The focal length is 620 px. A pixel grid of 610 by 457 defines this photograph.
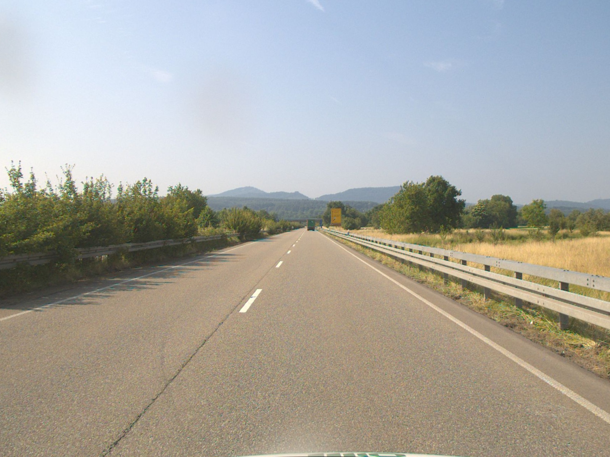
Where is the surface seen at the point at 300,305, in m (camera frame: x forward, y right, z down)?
(11.95, -0.08, 1.42)

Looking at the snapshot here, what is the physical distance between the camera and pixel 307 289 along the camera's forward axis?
14979 millimetres

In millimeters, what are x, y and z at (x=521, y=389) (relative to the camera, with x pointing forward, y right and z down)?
(5914, 2096, 1488)

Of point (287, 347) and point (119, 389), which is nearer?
point (119, 389)

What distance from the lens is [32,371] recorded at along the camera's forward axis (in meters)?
6.44

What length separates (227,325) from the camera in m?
9.44

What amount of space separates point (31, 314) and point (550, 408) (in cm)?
838

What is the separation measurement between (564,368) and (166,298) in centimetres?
829

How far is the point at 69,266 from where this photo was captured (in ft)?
55.1

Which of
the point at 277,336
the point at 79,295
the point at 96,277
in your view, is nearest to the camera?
the point at 277,336

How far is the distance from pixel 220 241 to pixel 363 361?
3924cm

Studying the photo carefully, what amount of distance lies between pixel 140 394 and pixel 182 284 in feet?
33.7

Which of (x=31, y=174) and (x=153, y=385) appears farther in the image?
(x=31, y=174)

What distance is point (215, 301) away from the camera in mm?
12287

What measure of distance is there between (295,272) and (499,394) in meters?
14.8

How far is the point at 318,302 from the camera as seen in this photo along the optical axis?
1235 cm

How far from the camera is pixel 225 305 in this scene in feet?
38.3

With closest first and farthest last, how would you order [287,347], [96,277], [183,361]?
1. [183,361]
2. [287,347]
3. [96,277]

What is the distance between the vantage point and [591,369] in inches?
266

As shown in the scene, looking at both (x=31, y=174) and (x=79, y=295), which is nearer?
(x=79, y=295)

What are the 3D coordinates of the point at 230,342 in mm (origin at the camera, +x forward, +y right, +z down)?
(8061, -973, 1418)

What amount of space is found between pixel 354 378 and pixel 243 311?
4963mm

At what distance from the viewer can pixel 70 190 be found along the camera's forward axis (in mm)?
16792
